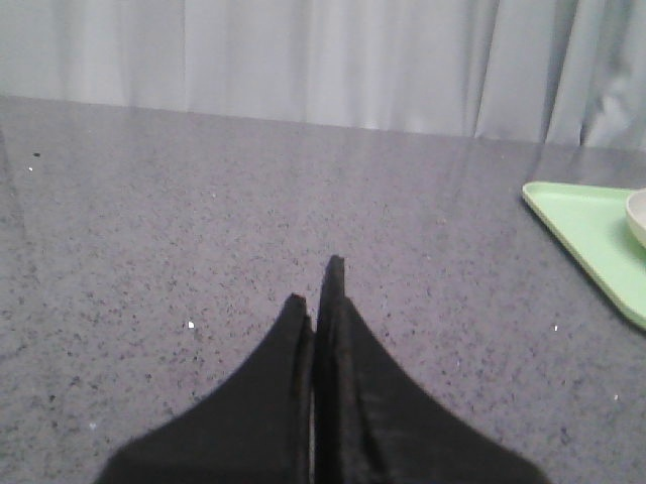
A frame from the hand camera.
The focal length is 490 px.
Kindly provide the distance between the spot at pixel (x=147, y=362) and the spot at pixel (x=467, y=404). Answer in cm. 16.3 centimeters
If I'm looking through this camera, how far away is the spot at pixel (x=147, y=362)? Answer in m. 0.255 meters
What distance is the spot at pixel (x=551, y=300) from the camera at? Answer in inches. 13.5 inches
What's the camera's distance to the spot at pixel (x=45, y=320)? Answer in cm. 28.0 centimeters
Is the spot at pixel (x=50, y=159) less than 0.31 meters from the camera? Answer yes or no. no
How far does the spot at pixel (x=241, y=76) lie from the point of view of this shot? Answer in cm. 72.6 centimeters
